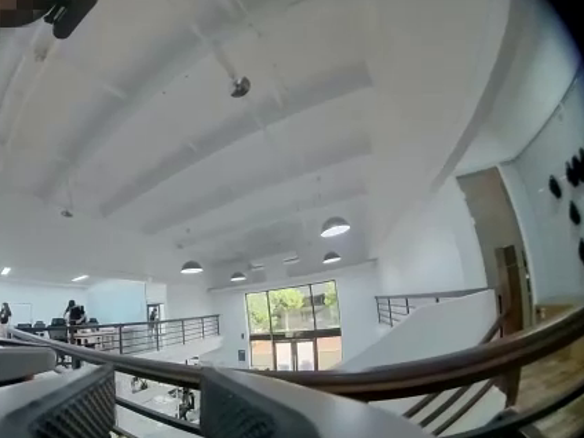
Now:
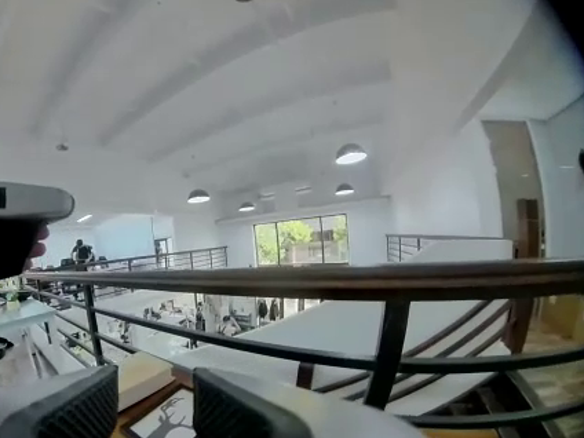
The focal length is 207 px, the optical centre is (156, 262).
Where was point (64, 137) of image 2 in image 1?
[69, 205]
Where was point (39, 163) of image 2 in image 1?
[43, 224]
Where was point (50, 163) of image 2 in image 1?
[53, 225]
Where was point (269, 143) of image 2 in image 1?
[258, 218]
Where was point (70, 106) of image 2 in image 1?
[78, 177]
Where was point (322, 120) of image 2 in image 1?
[307, 195]
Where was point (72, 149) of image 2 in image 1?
[75, 217]
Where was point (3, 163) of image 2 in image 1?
[10, 219]
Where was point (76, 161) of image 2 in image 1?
[78, 227]
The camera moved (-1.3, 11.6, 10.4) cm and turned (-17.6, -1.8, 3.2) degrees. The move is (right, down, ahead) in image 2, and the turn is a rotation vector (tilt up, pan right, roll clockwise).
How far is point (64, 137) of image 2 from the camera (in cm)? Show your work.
Same point in image 1: (69, 205)
Lens distortion: too large to triangulate
Estimated depth ≈ 361.9 cm
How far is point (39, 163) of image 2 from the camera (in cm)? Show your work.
Same point in image 1: (43, 224)
Lens distortion: too large to triangulate
Estimated depth ≈ 378.8 cm
